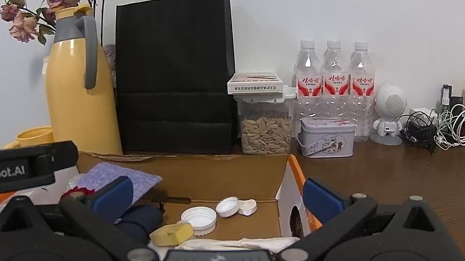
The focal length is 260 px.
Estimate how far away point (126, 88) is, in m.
0.545
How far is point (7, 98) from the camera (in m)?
0.769
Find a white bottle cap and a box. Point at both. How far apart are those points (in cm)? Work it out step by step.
White bottle cap: at (305, 43), depth ~ 53.0 cm
Box: at (264, 115), depth ~ 48.5 cm
Offset in the image plane ~ 18.6 cm
Depth offset = 53.0 - 48.5 = 4.5 cm
Total distance = sqrt(offset in the image plane**2 + depth offset**2) = sqrt(18.6**2 + 4.5**2) = 19.1 cm
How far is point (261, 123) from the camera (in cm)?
48.7
